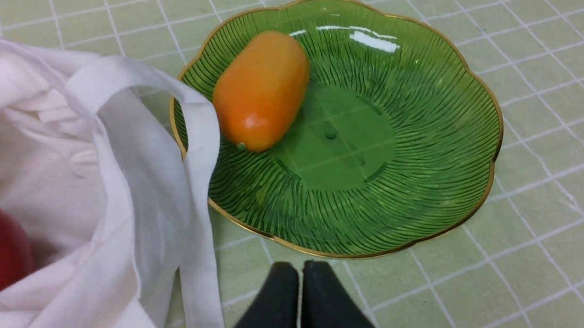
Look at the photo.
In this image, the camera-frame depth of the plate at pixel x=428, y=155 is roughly 38.4 cm.
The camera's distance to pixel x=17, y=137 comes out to 33.0 cm.
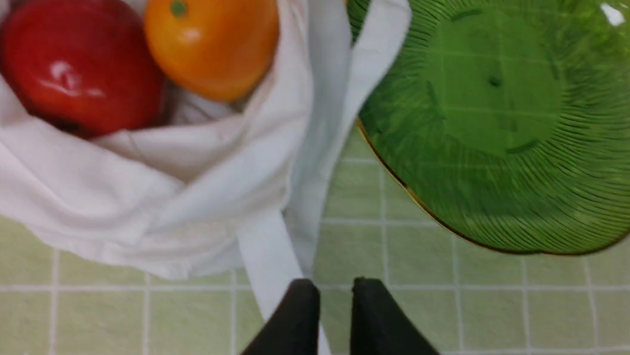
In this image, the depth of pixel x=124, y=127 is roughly 26.2 cm.
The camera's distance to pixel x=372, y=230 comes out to 34.2 cm.
